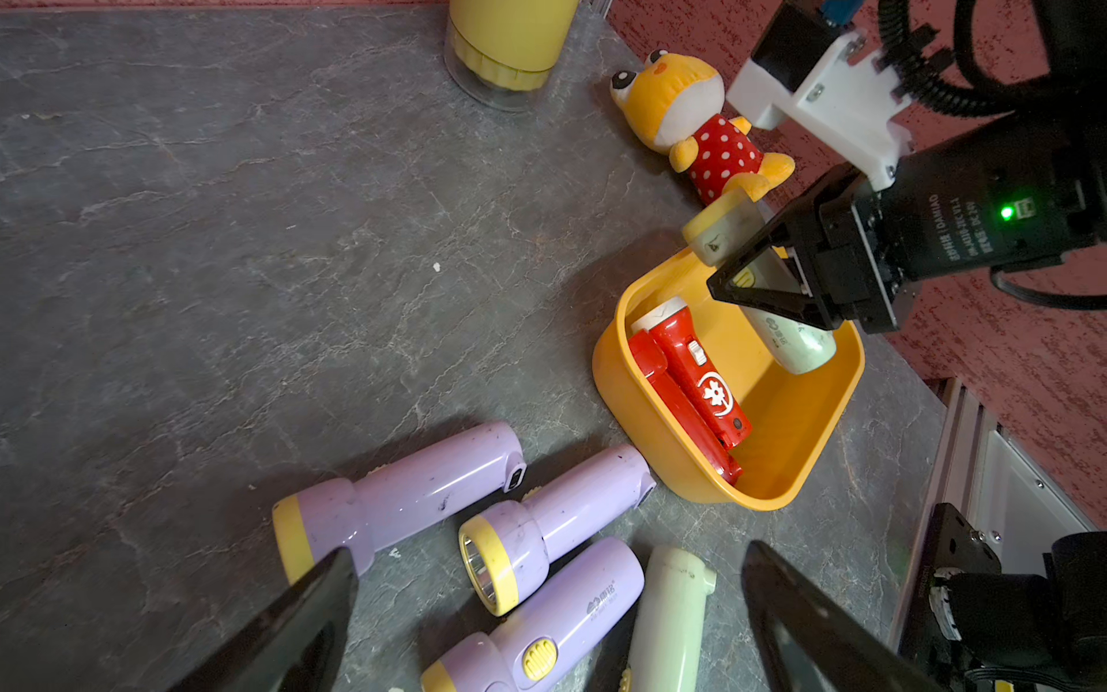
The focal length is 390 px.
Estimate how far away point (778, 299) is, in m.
0.234
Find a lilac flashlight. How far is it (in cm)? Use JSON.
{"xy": [516, 537], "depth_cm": 19.4}
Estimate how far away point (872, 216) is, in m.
0.179
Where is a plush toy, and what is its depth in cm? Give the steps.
Pixel: (670, 97)
Edge pixels: (645, 66), (758, 199)
Size in pixels = sqrt((758 - 645)^2 + (199 - 66)^2) = 175 px
Physical size: about 18.2 cm
Distance = focal length * physical size / size in pixels = 390 * 18.2 / 175 = 40.6 cm
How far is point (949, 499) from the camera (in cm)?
40.3
